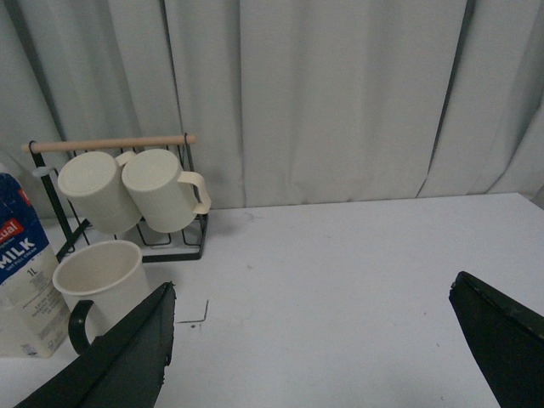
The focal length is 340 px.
What margin of depth does the spot at pixel column 409, row 227 have over the spot at pixel column 144, row 356? I need it in mm. Return JSON.
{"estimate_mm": 510}
Of the spot at pixel column 318, row 246 and the spot at pixel column 310, row 317, which is a longer way from the camera? Return JSON.
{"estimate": "spot at pixel column 318, row 246"}
How far off is the spot at pixel column 164, row 348 from whoever took this picture? I need it in mm. Return JSON.
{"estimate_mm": 90}
Based on this photo, what's the distance between the spot at pixel column 295, row 36 and the spot at pixel column 310, row 317? I need it in mm. Return JSON.
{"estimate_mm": 377}
In the actual world, the spot at pixel column 144, row 356 is how far from the spot at pixel column 126, row 76? I need it in mm. Return JSON.
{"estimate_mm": 500}
i need the depth for the spot at pixel column 126, row 76
I need it in mm. Return JSON.
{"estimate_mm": 487}
What's the straight distance from the spot at pixel column 164, row 348 over to the spot at pixel column 409, row 227? I need it in mm. Return JSON.
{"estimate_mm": 566}
How much distance separates the camera from the spot at pixel column 295, row 36? I need it in mm. Return JSON.
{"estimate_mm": 466}
